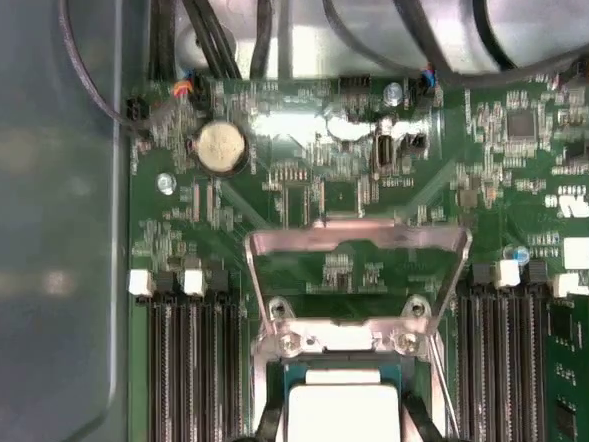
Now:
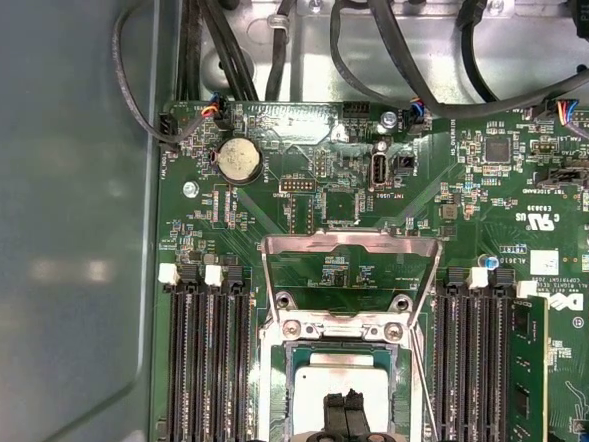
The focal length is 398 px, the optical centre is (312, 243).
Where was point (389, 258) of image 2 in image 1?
[400, 255]
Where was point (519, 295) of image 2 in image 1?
[557, 293]
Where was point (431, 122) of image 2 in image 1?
[442, 96]
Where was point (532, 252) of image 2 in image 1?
[566, 243]
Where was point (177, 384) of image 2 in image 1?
[157, 411]
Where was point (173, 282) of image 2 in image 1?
[147, 293]
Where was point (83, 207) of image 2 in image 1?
[25, 206]
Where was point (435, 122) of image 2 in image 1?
[447, 96]
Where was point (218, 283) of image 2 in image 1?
[200, 292]
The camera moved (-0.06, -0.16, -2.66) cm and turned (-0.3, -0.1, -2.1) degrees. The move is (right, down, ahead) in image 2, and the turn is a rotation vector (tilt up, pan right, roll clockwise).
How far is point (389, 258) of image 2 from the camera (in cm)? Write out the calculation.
Same point in image 1: (400, 255)
Lens distortion: small
Corrected for the turn = (400, 255) rotated by (0.3, 0.1, 2.1) degrees = (400, 256)
Parallax in x = 400 - 389 = 11 px
Pixels from centre = 400 - 312 = 88 px
Depth = (focal length · move right - pixels from centre · move ahead) / parallax = (398 · (-0.06) - 88 · (-2.66)) / 11 = (-23.88 - (-234.08)) / 11 = 210.2 / 11 = 19.1 cm
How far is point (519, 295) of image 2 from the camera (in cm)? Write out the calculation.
Same point in image 1: (557, 293)
Lens distortion: small
Corrected for the turn = (557, 293) rotated by (0.3, 0.1, 2.1) degrees = (556, 300)
Parallax in x = 556 - 519 = 37 px
Pixels from centre = 556 - 312 = 244 px
Depth = (focal length · move right - pixels from centre · move ahead) / parallax = (398 · (-0.06) - 244 · (-2.66)) / 37 = (-23.88 - (-649.04)) / 37 = 625.16 / 37 = 16.9 cm
